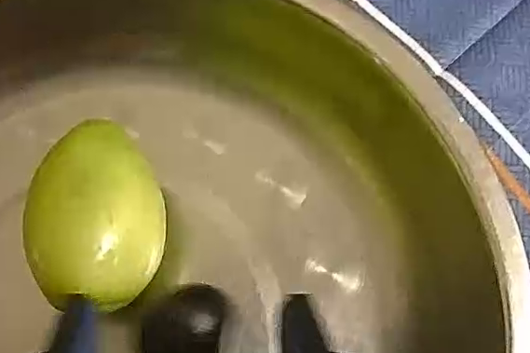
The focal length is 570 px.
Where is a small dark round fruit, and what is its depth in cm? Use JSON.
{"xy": [183, 329], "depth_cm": 14.3}
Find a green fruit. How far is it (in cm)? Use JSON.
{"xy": [94, 202], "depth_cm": 14.3}
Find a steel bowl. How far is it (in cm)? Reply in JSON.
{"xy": [312, 160], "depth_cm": 16.8}
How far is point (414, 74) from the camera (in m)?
0.139
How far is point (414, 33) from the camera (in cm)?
17.9
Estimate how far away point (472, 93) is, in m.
0.167
